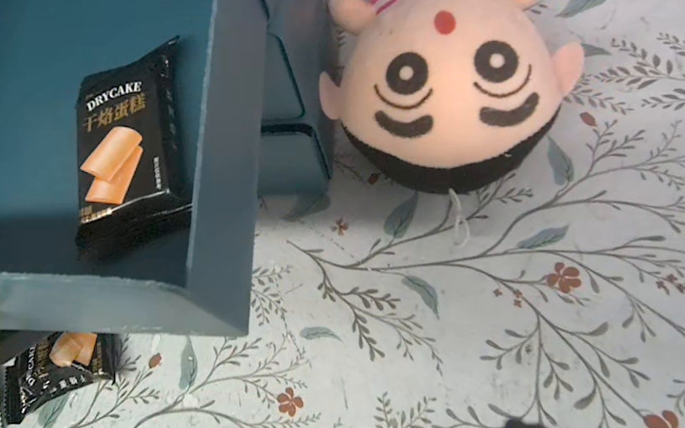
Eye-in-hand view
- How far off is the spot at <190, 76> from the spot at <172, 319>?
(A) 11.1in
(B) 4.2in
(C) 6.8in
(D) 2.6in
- (B)
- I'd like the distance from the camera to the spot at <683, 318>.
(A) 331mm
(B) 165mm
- (A)
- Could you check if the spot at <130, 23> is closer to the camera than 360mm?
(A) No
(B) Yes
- (B)
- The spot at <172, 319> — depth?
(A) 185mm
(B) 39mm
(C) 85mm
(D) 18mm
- (A)
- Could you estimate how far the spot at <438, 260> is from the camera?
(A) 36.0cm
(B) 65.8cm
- (A)
